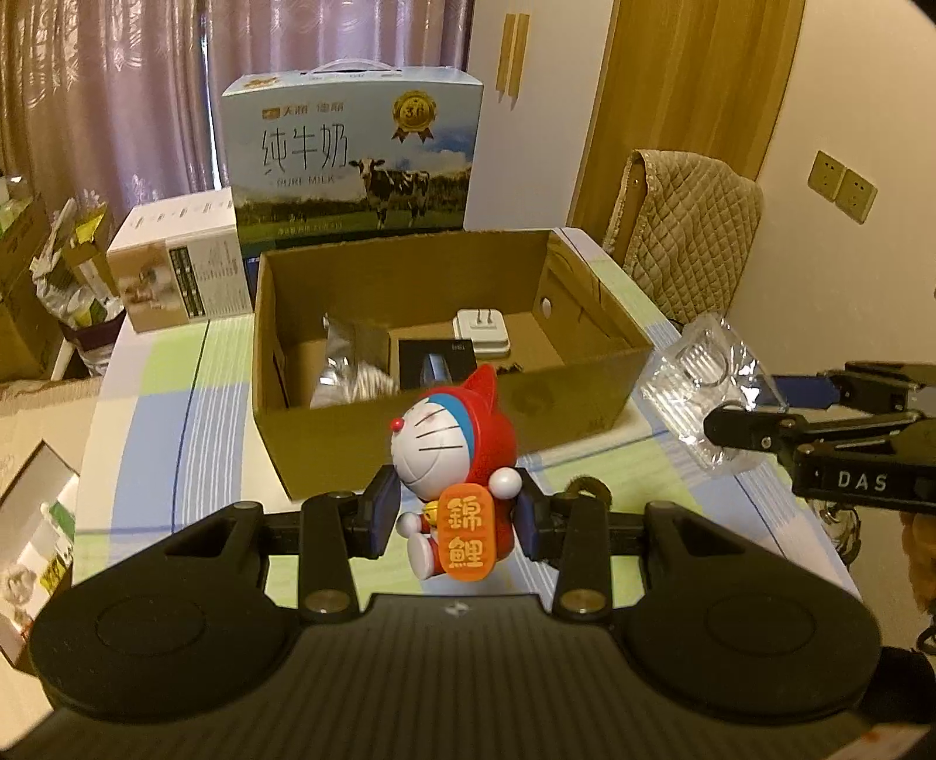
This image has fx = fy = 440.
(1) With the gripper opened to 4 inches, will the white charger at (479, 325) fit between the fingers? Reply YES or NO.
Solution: YES
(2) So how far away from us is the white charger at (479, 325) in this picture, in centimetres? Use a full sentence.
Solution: The z-distance from the camera to the white charger at (479, 325) is 50.7 centimetres.
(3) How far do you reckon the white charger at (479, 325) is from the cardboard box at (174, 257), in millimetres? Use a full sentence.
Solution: The cardboard box at (174, 257) lies at a distance from the white charger at (479, 325) of about 379 millimetres.
